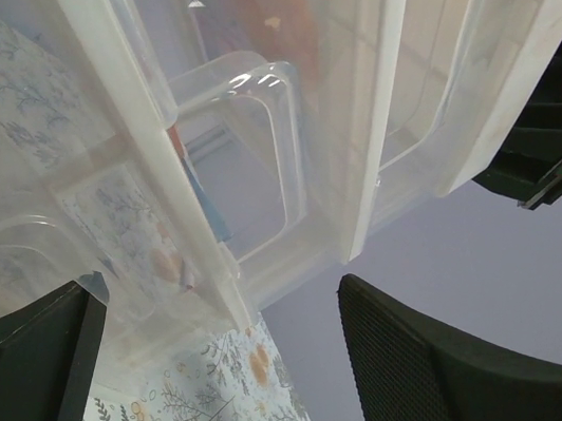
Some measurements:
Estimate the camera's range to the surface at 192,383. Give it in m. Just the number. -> 0.363
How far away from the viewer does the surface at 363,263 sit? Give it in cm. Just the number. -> 69.5
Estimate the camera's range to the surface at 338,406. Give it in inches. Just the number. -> 26.3
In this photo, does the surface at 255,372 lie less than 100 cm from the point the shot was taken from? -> Yes.
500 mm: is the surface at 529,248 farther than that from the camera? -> Yes.
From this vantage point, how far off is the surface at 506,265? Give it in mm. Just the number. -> 658
